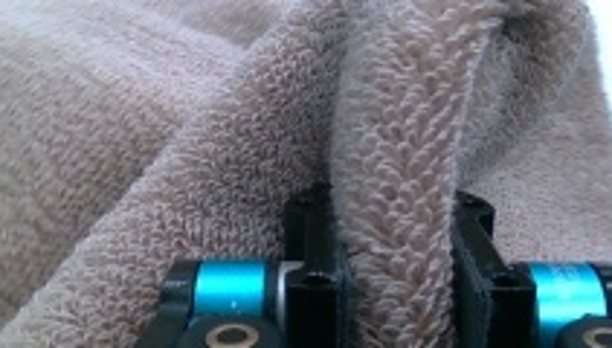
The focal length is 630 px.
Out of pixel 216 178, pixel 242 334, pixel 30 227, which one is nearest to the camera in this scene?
pixel 242 334

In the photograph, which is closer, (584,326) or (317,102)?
(584,326)

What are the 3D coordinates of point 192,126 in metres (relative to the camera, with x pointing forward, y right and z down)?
(0.125, -0.022, -0.009)

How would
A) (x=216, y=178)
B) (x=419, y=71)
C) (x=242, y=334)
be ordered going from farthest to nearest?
(x=216, y=178), (x=419, y=71), (x=242, y=334)

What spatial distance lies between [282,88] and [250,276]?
0.05m

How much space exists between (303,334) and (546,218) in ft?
0.28

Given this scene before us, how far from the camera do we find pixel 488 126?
136 millimetres

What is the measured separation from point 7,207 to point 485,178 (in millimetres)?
110

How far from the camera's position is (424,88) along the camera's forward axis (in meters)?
0.09

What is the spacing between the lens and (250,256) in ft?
0.40

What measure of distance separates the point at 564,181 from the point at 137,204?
98 millimetres

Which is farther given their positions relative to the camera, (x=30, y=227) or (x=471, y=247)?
(x=30, y=227)

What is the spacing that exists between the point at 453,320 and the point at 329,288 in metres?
0.02

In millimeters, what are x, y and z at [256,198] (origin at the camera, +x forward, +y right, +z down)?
(122, -9, 5)

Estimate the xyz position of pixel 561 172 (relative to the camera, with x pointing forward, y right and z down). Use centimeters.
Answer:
(14.9, 6.1, 0.0)

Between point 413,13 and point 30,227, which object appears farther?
point 30,227

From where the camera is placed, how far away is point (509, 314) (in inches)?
3.03

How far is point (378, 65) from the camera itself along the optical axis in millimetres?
94

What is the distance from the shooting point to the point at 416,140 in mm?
90

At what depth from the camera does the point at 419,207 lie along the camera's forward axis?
8.8cm

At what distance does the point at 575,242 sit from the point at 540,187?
15 millimetres

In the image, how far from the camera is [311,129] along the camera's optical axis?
0.12 m

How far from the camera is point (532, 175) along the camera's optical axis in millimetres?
148
